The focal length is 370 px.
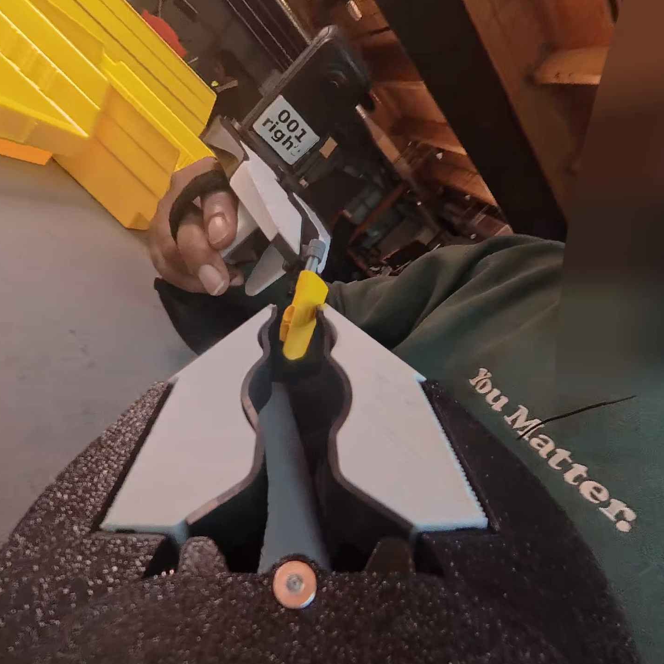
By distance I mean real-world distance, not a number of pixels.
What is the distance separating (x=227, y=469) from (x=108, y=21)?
778 millimetres

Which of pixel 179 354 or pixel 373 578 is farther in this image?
pixel 179 354

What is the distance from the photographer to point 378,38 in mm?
5006

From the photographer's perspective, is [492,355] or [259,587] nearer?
[259,587]

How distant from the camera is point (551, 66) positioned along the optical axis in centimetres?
370.6

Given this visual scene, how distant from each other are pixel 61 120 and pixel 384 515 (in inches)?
17.35

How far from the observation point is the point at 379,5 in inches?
139.79

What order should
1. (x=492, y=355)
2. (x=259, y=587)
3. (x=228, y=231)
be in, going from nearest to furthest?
(x=259, y=587) < (x=228, y=231) < (x=492, y=355)

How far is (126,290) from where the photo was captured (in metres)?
0.30

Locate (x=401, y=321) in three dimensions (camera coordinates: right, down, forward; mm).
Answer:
(68, -8, 391)

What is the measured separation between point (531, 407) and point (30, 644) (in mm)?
258

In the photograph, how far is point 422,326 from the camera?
0.33m

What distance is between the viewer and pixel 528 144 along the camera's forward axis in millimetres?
4135

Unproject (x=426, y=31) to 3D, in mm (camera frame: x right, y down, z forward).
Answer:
(840, -2726, 3626)

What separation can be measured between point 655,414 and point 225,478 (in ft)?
0.81

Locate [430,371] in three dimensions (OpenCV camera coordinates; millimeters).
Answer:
(76, 33, 301)

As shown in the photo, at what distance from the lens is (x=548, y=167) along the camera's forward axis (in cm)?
426.5

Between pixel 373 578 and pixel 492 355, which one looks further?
pixel 492 355

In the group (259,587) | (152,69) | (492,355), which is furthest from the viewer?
(152,69)

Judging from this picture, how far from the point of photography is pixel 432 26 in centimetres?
358.9

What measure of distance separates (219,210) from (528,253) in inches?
10.36

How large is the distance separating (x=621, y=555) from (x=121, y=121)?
0.49 metres

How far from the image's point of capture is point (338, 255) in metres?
4.08
